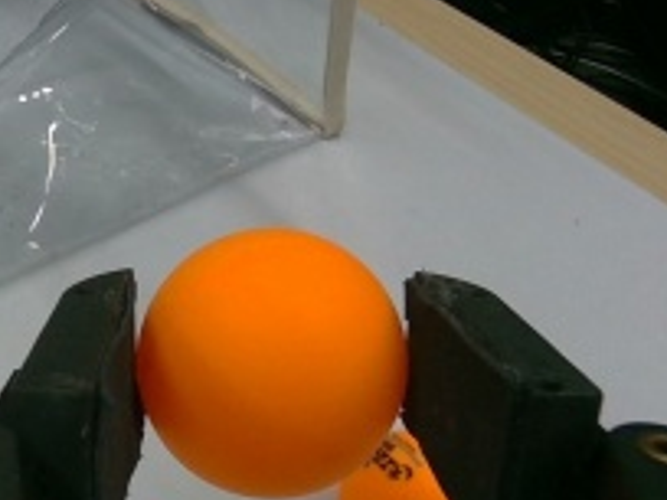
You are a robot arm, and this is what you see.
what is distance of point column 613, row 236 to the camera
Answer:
Estimated at 13.0 inches.
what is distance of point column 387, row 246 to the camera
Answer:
Estimated at 11.6 inches.
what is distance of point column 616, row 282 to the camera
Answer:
Estimated at 12.2 inches.
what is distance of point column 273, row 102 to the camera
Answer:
Estimated at 13.8 inches.
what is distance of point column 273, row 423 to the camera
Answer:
Estimated at 2.9 inches.
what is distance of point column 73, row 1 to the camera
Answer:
Estimated at 14.3 inches.
